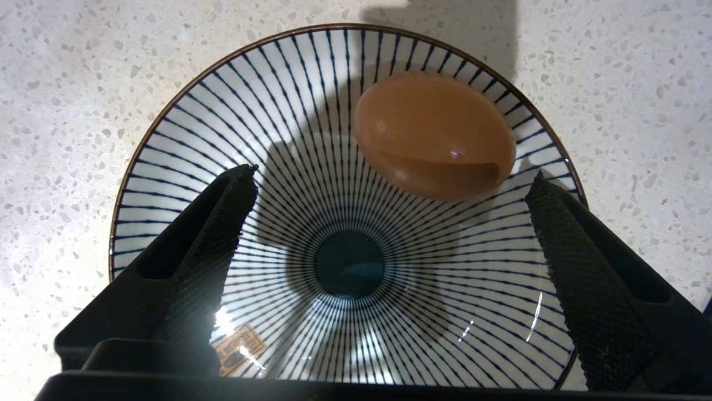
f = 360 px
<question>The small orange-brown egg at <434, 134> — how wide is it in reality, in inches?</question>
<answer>2.3in.</answer>
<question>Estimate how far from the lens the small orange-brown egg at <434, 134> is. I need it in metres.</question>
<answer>0.120m.</answer>
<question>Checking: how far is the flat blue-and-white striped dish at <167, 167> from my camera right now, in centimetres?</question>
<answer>13.9cm.</answer>
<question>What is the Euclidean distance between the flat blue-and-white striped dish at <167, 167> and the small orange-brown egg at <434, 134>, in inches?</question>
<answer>4.0in.</answer>
